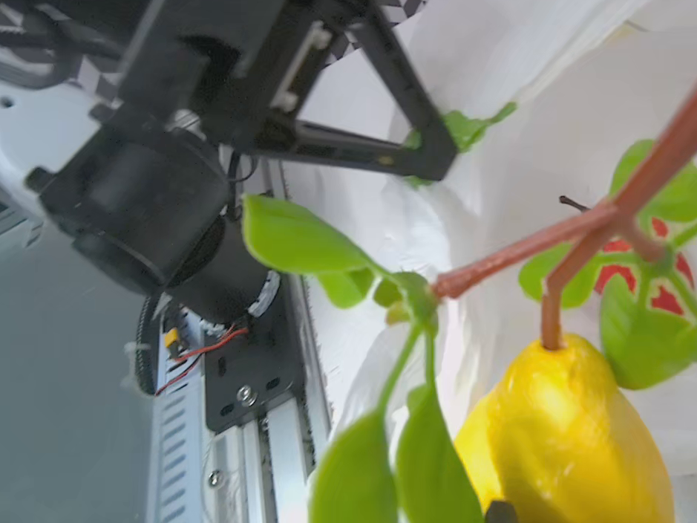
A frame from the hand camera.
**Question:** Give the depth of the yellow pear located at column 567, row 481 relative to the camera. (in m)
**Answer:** 0.091

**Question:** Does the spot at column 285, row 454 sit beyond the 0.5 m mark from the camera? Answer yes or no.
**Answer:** No

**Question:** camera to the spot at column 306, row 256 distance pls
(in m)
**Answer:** 0.110

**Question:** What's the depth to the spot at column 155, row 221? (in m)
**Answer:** 0.297

